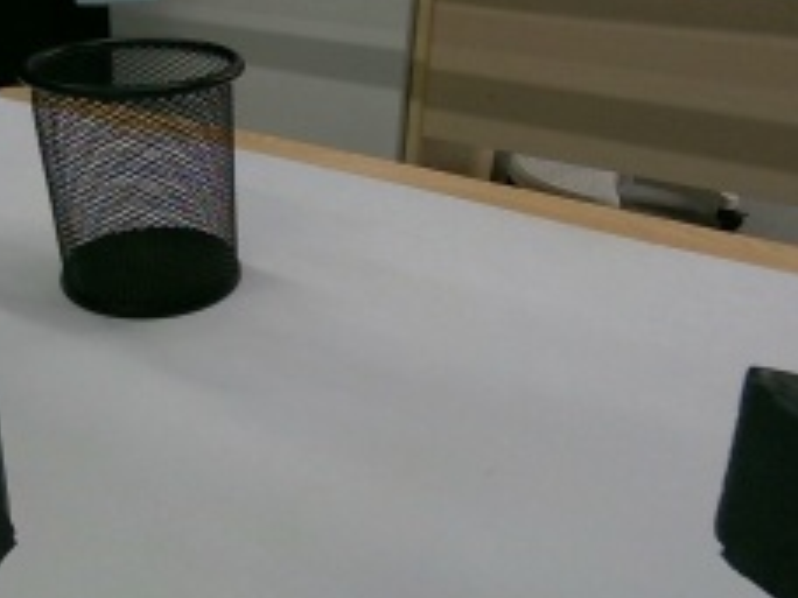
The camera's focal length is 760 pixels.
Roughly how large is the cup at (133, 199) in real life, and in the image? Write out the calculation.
Actual size ≈ 12.5 cm
Opposite edges: (133, 40), (133, 316)
Size in the image = 316 - 40 = 276 px
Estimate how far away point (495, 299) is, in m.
0.347
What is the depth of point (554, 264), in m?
0.378
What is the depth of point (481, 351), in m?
0.308
